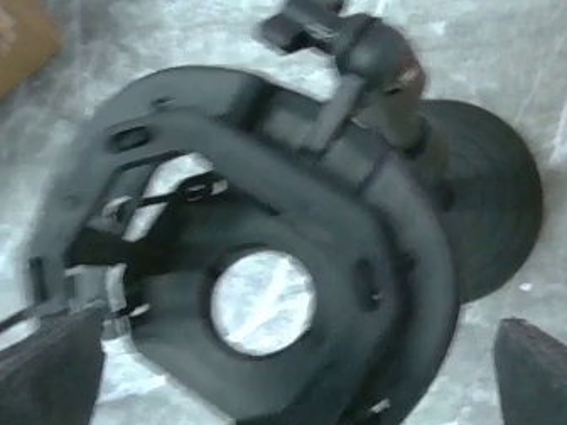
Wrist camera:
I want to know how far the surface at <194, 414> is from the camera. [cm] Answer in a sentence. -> The distance between the camera and the surface at <194, 414> comes out to 40.9 centimeters.
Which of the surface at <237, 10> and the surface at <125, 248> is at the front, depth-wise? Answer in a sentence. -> Between the surface at <237, 10> and the surface at <125, 248>, the lens is nearest to the surface at <125, 248>.
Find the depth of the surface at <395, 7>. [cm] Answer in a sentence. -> The distance between the lens and the surface at <395, 7> is 41.5 centimeters.
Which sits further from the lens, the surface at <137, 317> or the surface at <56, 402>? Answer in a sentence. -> Between the surface at <56, 402> and the surface at <137, 317>, the one lying at greater depth is the surface at <137, 317>.
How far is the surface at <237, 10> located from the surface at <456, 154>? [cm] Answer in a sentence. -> As the crow flies, the surface at <237, 10> to the surface at <456, 154> is 16.0 centimeters.
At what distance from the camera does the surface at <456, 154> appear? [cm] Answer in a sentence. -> The camera sees the surface at <456, 154> at a depth of 37.5 centimeters.
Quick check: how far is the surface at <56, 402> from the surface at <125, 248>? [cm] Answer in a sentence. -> The Euclidean distance from the surface at <56, 402> to the surface at <125, 248> measures 6.3 centimeters.
